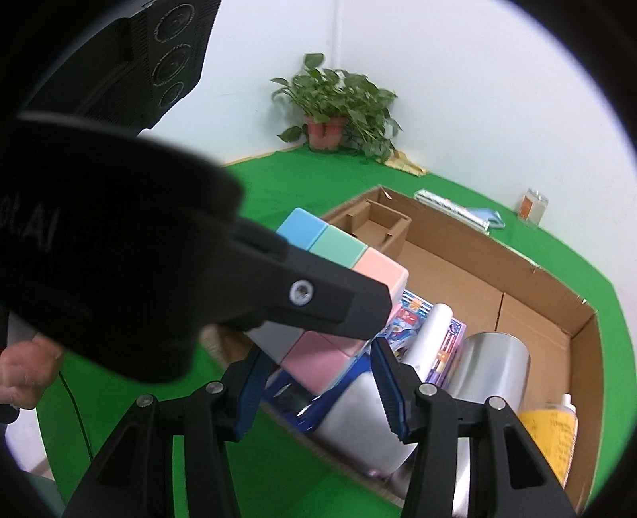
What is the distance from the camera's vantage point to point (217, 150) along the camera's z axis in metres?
0.619

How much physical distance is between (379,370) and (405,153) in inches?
33.18

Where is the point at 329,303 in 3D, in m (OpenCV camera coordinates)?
(0.003, 0.009, 0.067)

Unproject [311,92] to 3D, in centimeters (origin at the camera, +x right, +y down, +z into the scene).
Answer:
(-2.4, -52.4, 56.5)

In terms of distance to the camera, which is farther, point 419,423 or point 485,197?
point 485,197

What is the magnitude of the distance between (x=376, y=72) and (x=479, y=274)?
774mm

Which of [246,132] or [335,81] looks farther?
[246,132]

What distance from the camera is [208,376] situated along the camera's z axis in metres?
0.213

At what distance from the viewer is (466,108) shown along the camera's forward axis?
518 mm

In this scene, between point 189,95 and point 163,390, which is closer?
point 163,390

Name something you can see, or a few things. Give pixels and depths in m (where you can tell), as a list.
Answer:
- box [477, 238]: 0.277 m
- potted plant [339, 104]: 0.561 m
- cube [342, 255]

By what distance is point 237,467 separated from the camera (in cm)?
15.3

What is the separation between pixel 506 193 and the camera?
1.882 ft

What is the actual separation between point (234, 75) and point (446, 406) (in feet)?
2.657

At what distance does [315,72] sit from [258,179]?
38.7cm

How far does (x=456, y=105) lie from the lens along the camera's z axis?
533mm

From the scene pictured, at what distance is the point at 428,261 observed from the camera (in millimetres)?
326

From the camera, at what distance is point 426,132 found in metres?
0.652
